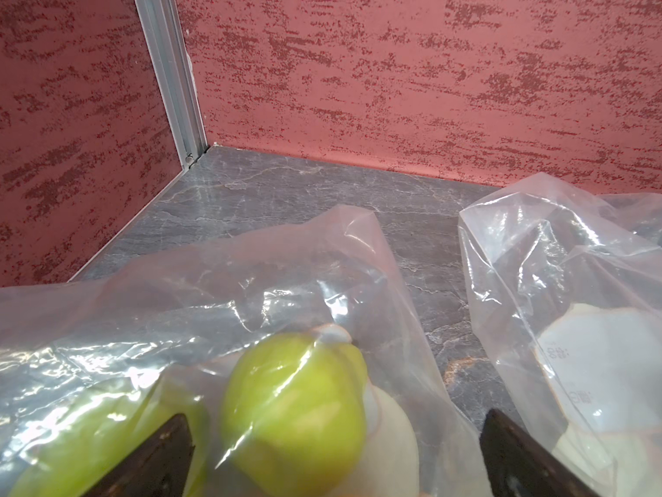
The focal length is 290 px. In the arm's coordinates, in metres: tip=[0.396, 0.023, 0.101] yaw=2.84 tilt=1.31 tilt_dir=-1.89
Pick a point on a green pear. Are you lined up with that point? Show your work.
Green pear: at (292, 417)
Going straight down, the gripper lands at: (328, 473)
Offset right in the image ≈ -0.017 m
Offset up in the image ≈ 0.016 m
Image right, in the arm's axes = (cos(yaw), sin(yaw)) = (cos(2.84), sin(2.84)) = (-0.955, 0.297)
Image up, in the arm's axes = (-sin(yaw), cos(yaw)) = (-0.297, -0.955)
Move = offset right × image right + offset up × image up = -0.017 × (-0.955, 0.297) + 0.016 × (-0.297, -0.955) = (0.011, -0.020) m
Goal = tip + move = (0.396, 0.023) + (0.011, -0.020) = (0.407, 0.003) m
Length of the move = √(0.011² + (-0.020)²) = 0.023 m
Lined up (within 0.02 m)? 0.023 ≥ 0.02, so no
